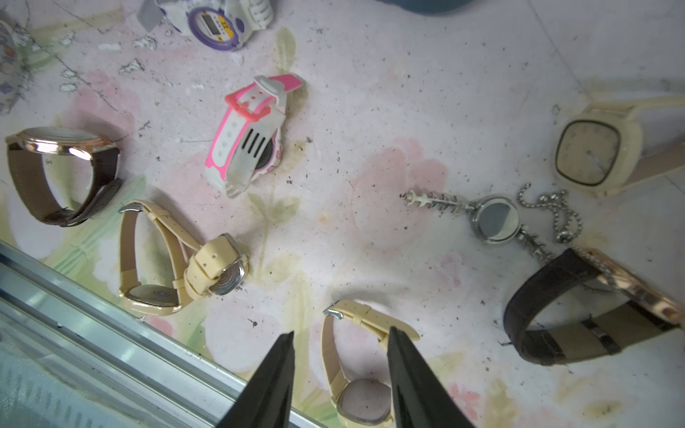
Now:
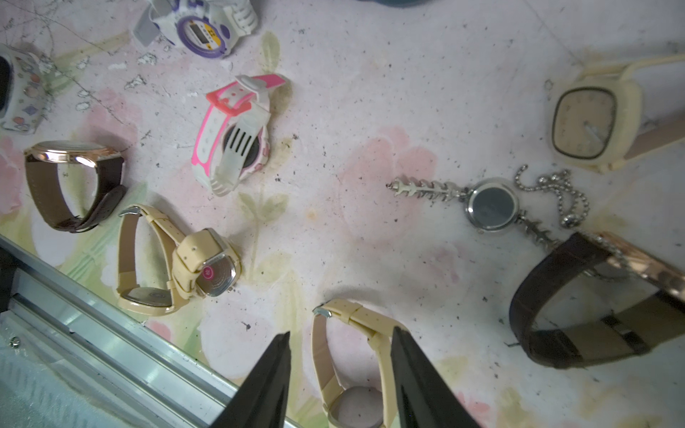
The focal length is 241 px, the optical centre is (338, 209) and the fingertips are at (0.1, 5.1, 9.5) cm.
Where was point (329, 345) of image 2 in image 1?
[335, 342]
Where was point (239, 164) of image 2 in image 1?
[252, 166]
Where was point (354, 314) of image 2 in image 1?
[365, 316]
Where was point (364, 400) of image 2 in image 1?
[370, 391]
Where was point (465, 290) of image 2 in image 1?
[466, 294]
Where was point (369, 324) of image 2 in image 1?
[380, 326]
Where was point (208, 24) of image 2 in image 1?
[223, 17]
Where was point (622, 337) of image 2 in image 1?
[599, 339]
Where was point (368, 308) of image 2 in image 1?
[376, 309]
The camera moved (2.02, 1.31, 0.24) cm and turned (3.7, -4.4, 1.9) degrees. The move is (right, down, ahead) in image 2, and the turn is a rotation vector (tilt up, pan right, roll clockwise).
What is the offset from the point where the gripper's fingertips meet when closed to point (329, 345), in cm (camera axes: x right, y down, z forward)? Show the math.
Same point in image 1: (335, 342)
Lens distortion: small
Without the rotation = (335, 342) rotated by (-3.7, 4.4, -1.9) degrees = (359, 363)
Disparity in x = 359 - 329 = 30 px
Pixels from centre = 359 - 338 = 21 px
Depth = (focal length · move right - pixels from centre · move ahead) / disparity = (241 · 2.02 - 21 · 0.24) / 30 = (486.82 - 5.04) / 30 = 481.78 / 30 = 16.1 cm
Right of the camera ≈ -0.6 cm
Down from the camera ≈ 8.5 cm
Offset = (right, down, depth) - fingertips = (-0.6, 8.5, 16.1) - (0.1, 5.1, 9.5) = (-0.7, 3.4, 6.6) cm
Between the fingers? no
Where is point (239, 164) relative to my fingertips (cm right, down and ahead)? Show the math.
Same point in image 1: (252, 166)
Lens distortion: small
Without the rotation = (252, 166) rotated by (-3.7, 4.4, -1.9) degrees = (272, 185)
Disparity in x = 272 - 239 = 33 px
Pixels from centre = 272 - 338 = -66 px
Depth = (focal length · move right - pixels from centre · move ahead) / disparity = (241 · 2.02 - (-66) · 0.24) / 33 = (486.82 - (-15.84)) / 33 = 502.66 / 33 = 15.2 cm
Right of the camera = (x - centre x) · depth / focal length = (239 - 338) · 15.2 / 241 = -6.2 cm
Down from the camera = (y - centre y) · depth / focal length = (164 - 209) · 15.2 / 241 = -2.8 cm
Offset = (right, down, depth) - fingertips = (-6.2, -2.8, 15.2) - (0.1, 5.1, 9.5) = (-6.3, -7.9, 5.7) cm
Between the fingers? no
